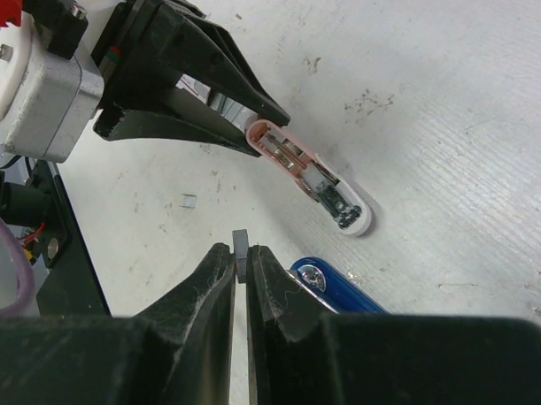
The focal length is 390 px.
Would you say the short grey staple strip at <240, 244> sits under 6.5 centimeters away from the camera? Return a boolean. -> False
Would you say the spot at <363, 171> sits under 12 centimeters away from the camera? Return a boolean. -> False
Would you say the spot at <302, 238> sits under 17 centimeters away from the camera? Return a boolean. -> False
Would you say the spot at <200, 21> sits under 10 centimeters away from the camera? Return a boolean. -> False
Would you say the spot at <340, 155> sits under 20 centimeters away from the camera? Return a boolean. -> False
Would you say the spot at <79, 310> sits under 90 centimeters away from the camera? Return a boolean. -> True
